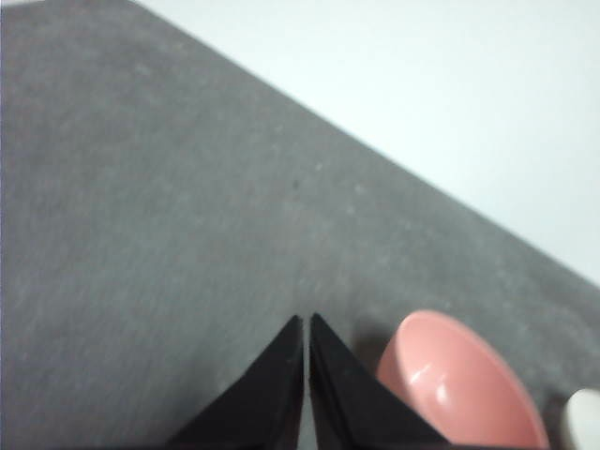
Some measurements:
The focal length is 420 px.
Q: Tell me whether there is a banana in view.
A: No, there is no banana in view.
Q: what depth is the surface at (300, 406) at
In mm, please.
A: 112
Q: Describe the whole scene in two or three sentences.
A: A pink, rounded object that looks like a bowl or cup sits on a dark grey surface near the bottom right, with part of a white object at the right edge. The dark tips of a gripper poke in from the bottom of the view. Behind the grey surface is a plain, pale background.
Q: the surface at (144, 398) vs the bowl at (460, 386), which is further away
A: bowl at (460, 386)
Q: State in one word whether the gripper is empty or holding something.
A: Empty
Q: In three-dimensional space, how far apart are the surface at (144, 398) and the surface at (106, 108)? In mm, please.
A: 281
